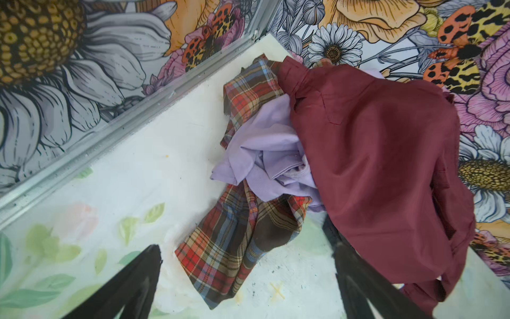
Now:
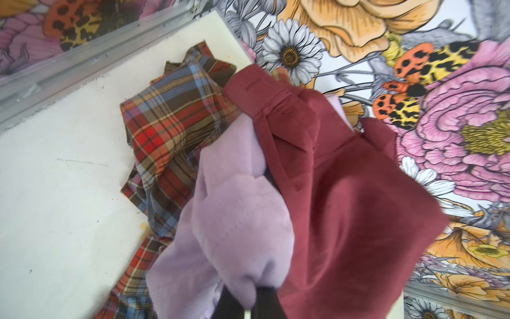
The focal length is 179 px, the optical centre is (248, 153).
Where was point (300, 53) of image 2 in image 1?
[341, 48]
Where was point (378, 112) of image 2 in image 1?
[431, 82]
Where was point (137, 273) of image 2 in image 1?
[232, 192]
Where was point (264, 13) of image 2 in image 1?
[307, 25]
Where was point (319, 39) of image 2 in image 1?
[357, 32]
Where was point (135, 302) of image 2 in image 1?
[231, 209]
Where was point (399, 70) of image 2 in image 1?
[443, 37]
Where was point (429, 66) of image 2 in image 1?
[476, 25]
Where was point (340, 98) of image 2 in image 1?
[387, 77]
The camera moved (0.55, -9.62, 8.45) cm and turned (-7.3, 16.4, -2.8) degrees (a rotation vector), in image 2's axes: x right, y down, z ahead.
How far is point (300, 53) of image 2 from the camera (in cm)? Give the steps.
Same point in image 1: (341, 48)
Lens distortion: small, but non-square pixels can throw off triangulation
Depth by eye ≈ 36.4 cm
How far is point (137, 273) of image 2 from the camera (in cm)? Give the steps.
Same point in image 1: (232, 192)
Lens distortion: small, but non-square pixels can throw off triangulation
Depth by eye ≈ 18.3 cm
